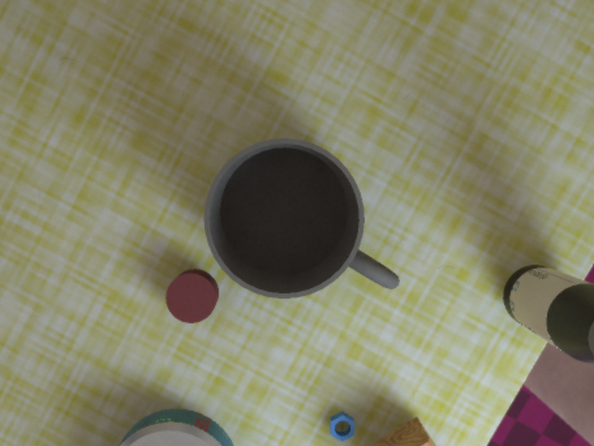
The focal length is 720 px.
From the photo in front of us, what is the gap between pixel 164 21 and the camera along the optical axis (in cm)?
47.4

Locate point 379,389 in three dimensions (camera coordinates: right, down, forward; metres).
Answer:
(0.057, 0.114, 0.495)

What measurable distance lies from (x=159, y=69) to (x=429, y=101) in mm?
179

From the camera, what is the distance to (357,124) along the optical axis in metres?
0.481

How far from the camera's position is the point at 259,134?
481mm

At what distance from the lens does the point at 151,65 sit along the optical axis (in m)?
0.476

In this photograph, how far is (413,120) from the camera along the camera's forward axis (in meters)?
0.482

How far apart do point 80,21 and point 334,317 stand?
25.8cm

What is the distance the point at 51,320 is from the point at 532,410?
35.85 inches

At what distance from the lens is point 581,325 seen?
378 mm

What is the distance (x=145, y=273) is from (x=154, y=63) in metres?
0.139

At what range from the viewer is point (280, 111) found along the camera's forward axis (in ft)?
1.574

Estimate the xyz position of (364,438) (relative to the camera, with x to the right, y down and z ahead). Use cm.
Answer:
(4.6, 14.9, 49.7)

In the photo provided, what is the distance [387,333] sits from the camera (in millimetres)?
492
